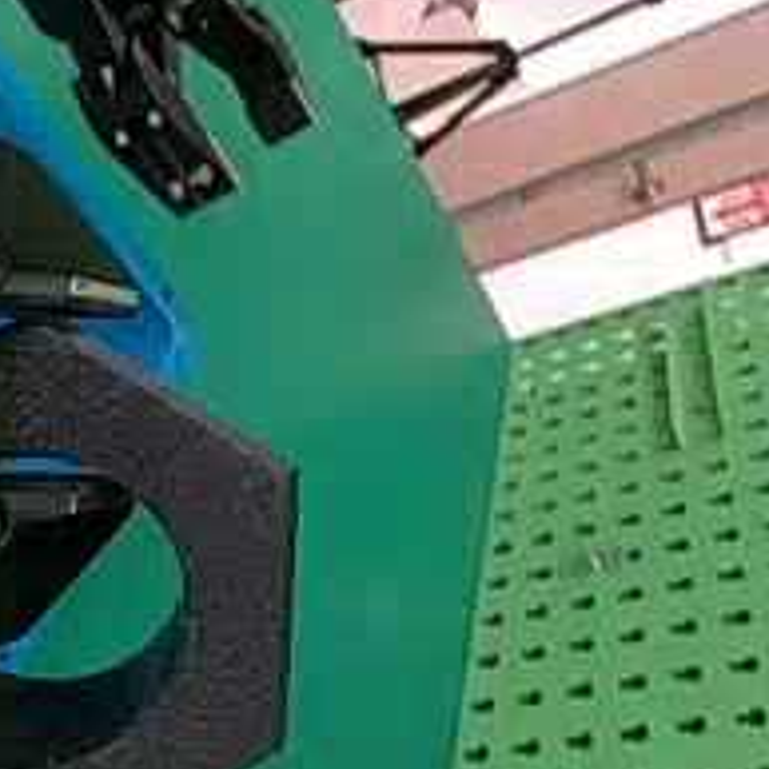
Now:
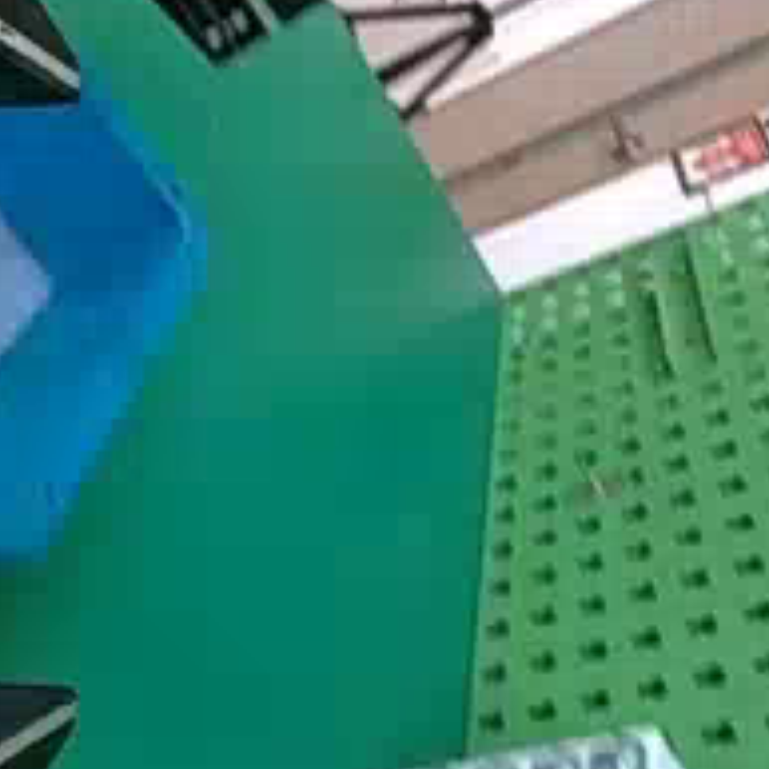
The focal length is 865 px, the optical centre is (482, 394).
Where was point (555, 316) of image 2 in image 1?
[563, 370]
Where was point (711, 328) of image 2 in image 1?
[720, 399]
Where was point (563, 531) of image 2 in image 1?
[556, 607]
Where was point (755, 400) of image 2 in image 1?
[760, 482]
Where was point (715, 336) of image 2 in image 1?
[723, 408]
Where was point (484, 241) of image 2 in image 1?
[495, 277]
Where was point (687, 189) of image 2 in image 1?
[706, 240]
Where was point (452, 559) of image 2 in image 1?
[441, 631]
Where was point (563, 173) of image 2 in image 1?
[582, 212]
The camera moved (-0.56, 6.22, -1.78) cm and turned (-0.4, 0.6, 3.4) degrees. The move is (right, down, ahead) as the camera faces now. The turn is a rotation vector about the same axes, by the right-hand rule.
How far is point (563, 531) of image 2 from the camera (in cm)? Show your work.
Match in image 1: (556, 607)
Lens distortion: small
With the camera's turn undone = (556, 607) rotated by (0.4, -0.6, -3.4) degrees = (559, 596)
Disparity in y = 596 - 531 = 65 px
Pixels from centre = 596 - 394 = 202 px
Depth = (focal length × move down - pixels from centre × move ahead) / disparity = (865 × 6.22 - 202 × (-1.78)) / 65 = (5380.3 - (-359.56)) / 65 = 5739.86 / 65 = 88.3 cm
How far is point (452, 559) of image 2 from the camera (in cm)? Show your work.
Match in image 1: (441, 631)
Lens distortion: small
With the camera's turn undone = (441, 631) rotated by (0.4, -0.6, -3.4) degrees = (446, 627)
Disparity in y = 627 - 559 = 68 px
Pixels from centre = 627 - 394 = 233 px
Depth = (focal length × move down - pixels from centre × move ahead) / disparity = (865 × 6.22 - 233 × (-1.78)) / 68 = (5380.3 - (-414.74)) / 68 = 5795.04 / 68 = 85.2 cm
